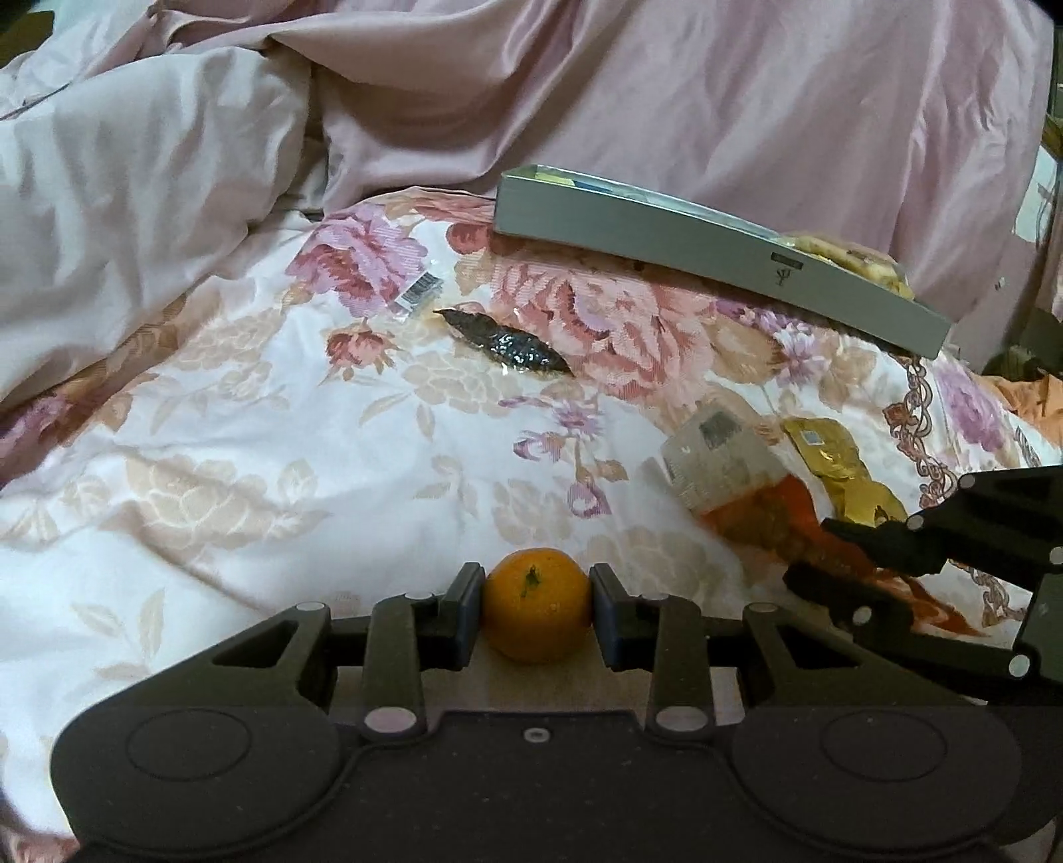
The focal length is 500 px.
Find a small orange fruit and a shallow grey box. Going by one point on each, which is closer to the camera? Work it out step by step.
Small orange fruit: pixel (537, 595), depth ≈ 12.7 cm
Shallow grey box: pixel (596, 214), depth ≈ 26.0 cm
Comparison: 12.7 < 26.0
Closer: small orange fruit
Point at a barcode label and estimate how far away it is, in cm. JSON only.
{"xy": [426, 286], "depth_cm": 30.3}
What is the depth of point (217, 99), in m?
0.210
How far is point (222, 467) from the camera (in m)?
0.173
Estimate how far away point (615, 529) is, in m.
0.201
